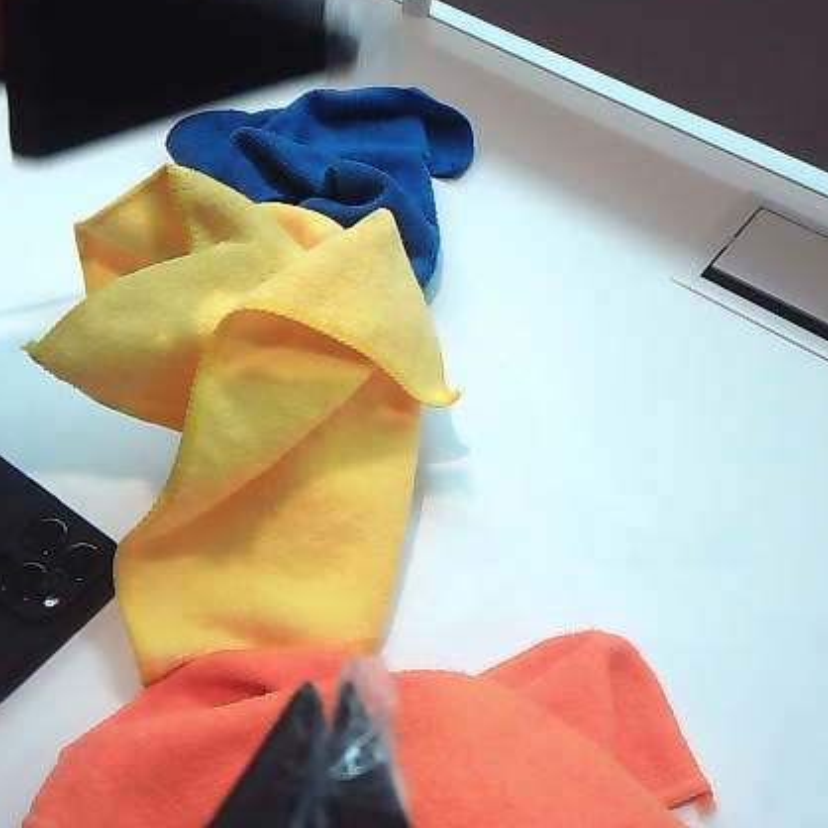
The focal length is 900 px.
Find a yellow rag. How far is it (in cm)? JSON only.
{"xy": [266, 331], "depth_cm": 34.2}
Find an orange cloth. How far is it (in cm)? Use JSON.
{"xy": [565, 737], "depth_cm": 29.5}
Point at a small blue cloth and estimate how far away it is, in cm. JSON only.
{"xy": [367, 165], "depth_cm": 49.4}
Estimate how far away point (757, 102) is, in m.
0.58
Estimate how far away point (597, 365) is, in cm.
47.5
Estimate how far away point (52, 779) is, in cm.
28.9
